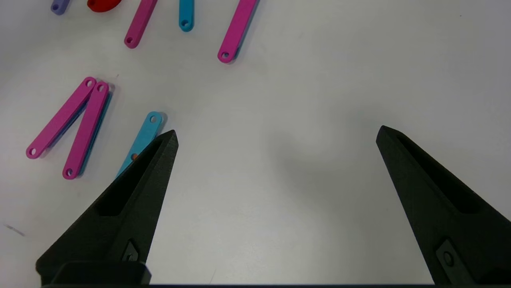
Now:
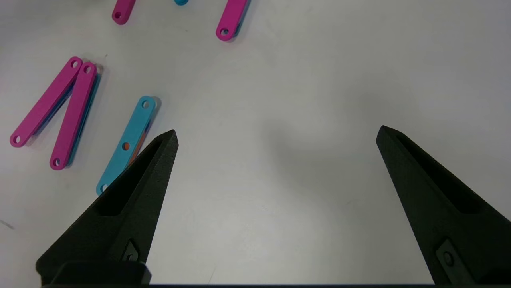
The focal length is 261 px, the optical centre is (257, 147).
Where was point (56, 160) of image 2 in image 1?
[68, 170]
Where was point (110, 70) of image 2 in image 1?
[121, 89]
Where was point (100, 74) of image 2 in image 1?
[111, 92]
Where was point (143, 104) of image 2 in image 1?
[150, 118]
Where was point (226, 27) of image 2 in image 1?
[227, 50]
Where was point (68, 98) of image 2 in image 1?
[82, 113]
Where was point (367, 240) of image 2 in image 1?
[356, 241]
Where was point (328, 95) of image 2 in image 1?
[318, 110]
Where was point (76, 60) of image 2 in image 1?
[90, 79]
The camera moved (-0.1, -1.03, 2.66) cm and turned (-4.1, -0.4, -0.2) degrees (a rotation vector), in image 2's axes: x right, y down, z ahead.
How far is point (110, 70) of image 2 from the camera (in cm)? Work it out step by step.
In image 1: (121, 89)
Lens distortion: small
With the camera's turn undone = (121, 89) rotated by (4.1, 0.4, 0.2) degrees = (121, 69)
Parallax in x = 121 - 110 = 11 px
Pixels from centre = 121 - 257 = -136 px
Depth = (focal length * move right - pixels from centre * move ahead) / parallax = (261 * (-0.1) - (-136) * 2.66) / 11 = (-26.1 - (-361.76)) / 11 = 335.66 / 11 = 30.5 cm
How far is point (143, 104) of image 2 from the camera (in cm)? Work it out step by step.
In image 1: (150, 118)
Lens distortion: small
With the camera's turn undone = (150, 118) rotated by (4.1, 0.4, 0.2) degrees = (151, 99)
Parallax in x = 151 - 143 = 8 px, too small to triangulate
Estimated depth ≈ 28.5 cm
